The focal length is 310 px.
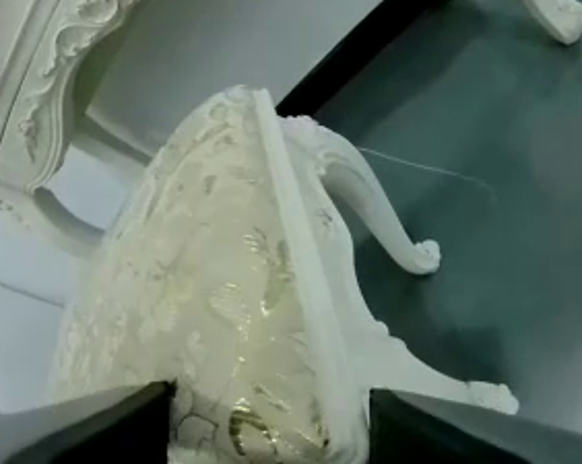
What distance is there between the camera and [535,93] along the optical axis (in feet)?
1.499

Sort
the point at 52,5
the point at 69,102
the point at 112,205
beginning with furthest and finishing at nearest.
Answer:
the point at 112,205 → the point at 69,102 → the point at 52,5

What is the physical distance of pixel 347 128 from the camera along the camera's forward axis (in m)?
0.795

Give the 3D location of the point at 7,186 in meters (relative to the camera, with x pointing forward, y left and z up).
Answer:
(0.434, 0.511, 0.090)

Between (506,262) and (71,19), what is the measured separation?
26.70 inches

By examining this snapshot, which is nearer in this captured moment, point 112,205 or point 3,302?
point 112,205

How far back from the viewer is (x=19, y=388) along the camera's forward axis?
3.278 feet

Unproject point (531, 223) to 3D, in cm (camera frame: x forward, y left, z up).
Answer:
(40.0, -35.2, 1.5)

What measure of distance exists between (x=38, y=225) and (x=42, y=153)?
0.583ft

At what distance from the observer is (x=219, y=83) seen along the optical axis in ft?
2.671

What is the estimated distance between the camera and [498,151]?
18.88 inches

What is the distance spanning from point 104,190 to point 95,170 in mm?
82

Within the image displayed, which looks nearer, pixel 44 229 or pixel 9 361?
pixel 44 229

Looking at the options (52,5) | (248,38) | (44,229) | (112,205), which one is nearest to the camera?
(52,5)

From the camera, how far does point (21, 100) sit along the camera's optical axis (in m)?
0.337

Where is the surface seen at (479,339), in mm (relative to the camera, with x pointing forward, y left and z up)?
(393, -268, -147)

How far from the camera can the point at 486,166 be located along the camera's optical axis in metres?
0.488

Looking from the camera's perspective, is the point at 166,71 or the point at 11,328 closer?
the point at 166,71

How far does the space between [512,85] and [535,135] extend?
0.131 metres

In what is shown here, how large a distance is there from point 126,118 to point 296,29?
0.536m

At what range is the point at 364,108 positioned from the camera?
2.558ft

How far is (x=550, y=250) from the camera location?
1.208 feet

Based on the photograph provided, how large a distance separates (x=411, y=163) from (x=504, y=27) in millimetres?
383
